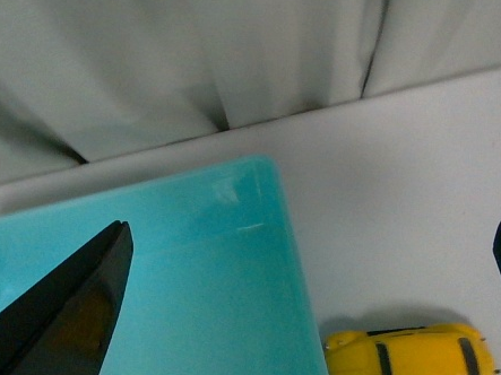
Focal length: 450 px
**Question:** how far do the fingers have to go forward to get to the yellow toy car at (438,359)
(Unit: cm) Number only.
**Answer:** 8.2

**Question:** What left/right and up/down correction puts the turquoise bin at (216,320) dead ahead of the jaws in cm?
**Answer:** 4.3 left, 20.8 down

**Question:** Quick one: lateral offset from the jaws to the yellow toy car at (438,359) in cm?
**Answer:** 9.2 right

**Question:** Depth of the turquoise bin at (216,320) from the viewer in cm? Number only.
**Answer:** 32.0

**Question:** How much up-down offset separates the yellow toy car at (438,359) from the TCP's approach line in the tool frame in cm?
**Answer:** 17.8 down

